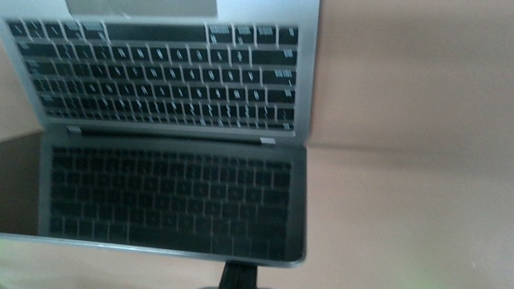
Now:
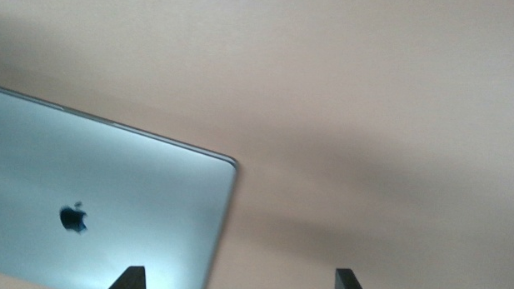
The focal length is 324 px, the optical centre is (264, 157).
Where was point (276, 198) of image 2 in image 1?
out of view
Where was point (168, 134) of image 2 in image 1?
out of view
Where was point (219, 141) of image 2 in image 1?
out of view
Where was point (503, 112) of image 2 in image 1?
out of view
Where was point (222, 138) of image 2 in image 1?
out of view
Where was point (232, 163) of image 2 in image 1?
out of view
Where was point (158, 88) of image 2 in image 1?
out of view
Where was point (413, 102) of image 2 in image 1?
out of view
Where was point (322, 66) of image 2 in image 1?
out of view
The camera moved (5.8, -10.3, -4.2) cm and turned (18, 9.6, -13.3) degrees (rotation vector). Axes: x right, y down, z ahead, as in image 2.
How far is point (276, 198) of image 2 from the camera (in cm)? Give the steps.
In image 1: out of view, so can't triangulate
Depth by eye: about 32.7 cm
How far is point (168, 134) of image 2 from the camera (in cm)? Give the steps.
In image 1: out of view, so can't triangulate
Depth by eye: about 31.7 cm
